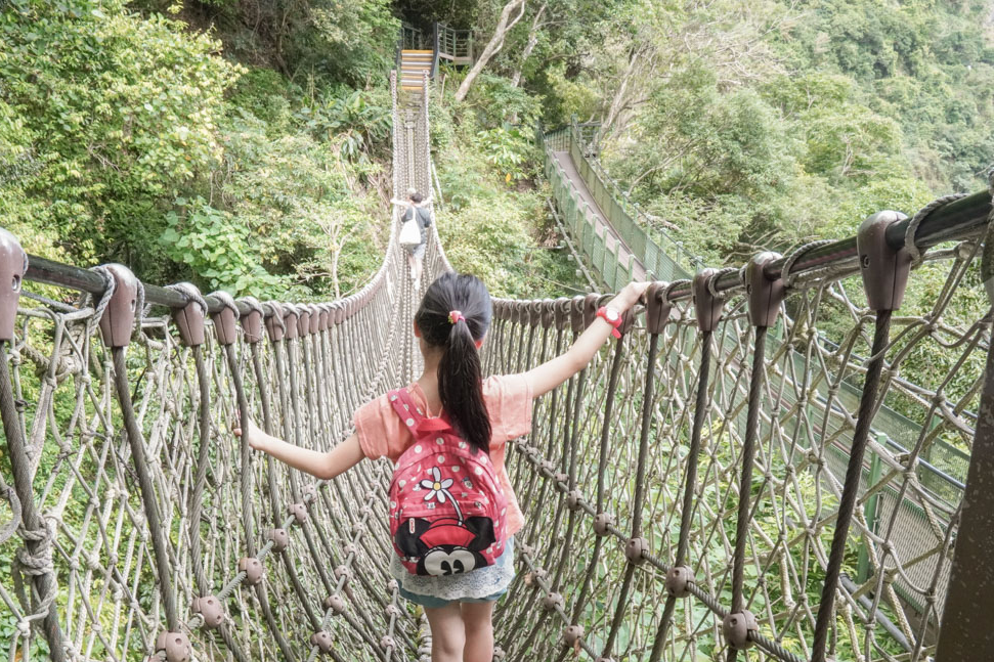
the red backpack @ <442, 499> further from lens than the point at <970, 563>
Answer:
Yes.
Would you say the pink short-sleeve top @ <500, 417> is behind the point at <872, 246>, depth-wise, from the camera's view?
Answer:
Yes.
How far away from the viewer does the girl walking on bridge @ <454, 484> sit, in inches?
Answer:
82.6
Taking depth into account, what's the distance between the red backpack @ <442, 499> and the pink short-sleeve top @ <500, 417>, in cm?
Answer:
24.9
